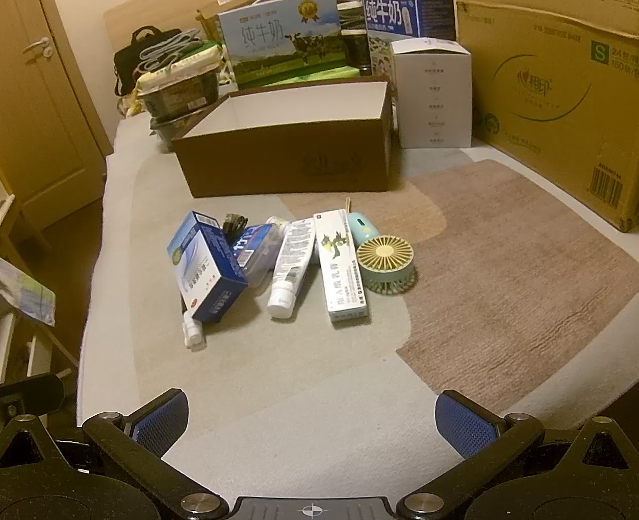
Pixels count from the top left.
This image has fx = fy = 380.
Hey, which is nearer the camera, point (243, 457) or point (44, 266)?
Point (243, 457).
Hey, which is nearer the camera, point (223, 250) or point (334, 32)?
Point (223, 250).
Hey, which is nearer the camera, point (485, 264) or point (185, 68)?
Point (485, 264).
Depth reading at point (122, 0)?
136.8 cm.
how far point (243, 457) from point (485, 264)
33.7 cm.
